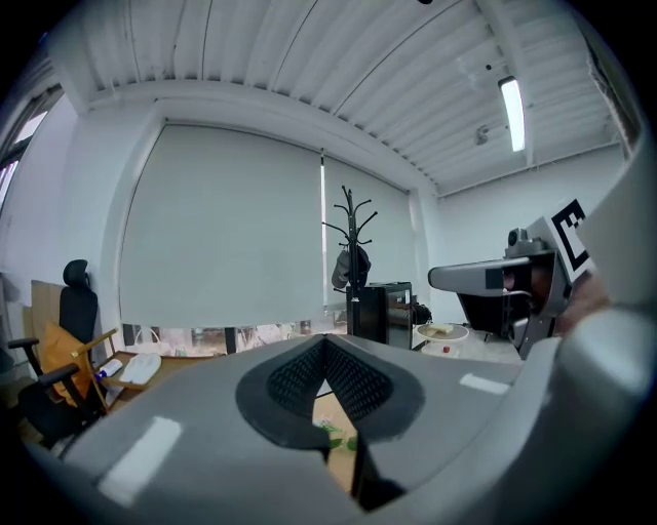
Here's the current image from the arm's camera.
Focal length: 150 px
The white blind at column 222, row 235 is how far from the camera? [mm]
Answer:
About 1076 mm.
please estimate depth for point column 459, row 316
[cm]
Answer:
That's 245.3 cm.
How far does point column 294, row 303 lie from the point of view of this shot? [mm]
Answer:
Around 1322 mm.
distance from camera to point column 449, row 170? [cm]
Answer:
Approximately 222.4 cm.
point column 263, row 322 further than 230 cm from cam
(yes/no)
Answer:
no
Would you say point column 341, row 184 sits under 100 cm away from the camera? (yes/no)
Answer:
no
